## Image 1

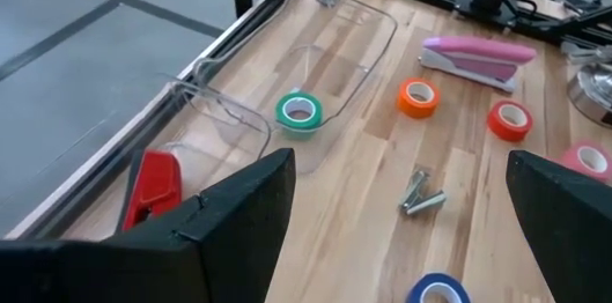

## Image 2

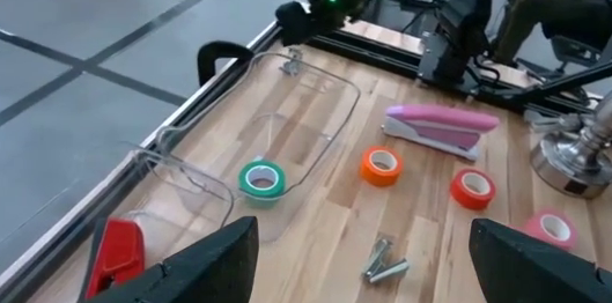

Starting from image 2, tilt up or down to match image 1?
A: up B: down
B
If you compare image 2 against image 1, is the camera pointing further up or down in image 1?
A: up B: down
B
